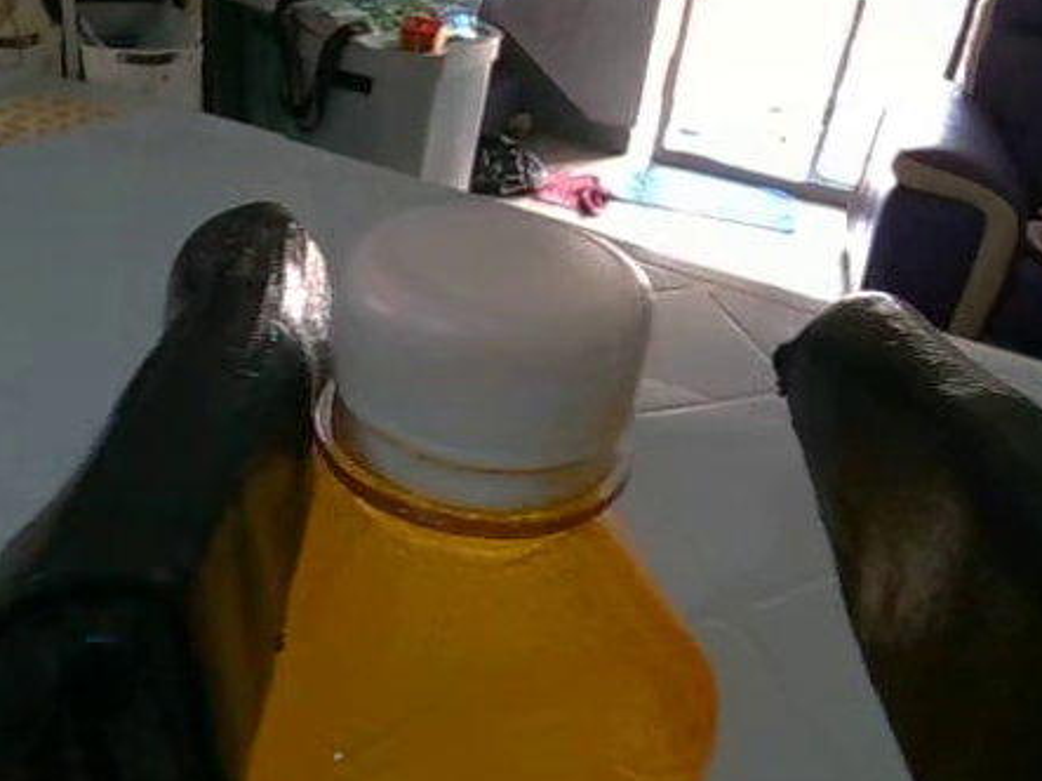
Operator: The white cap at x=492, y=325 narrower than 11 millimetres? True or false?
Robot: False.
Operator: If you start at the orange bottle and move toward the white cap at x=492, y=325 in the picture, do you go down or up?
Robot: Up.
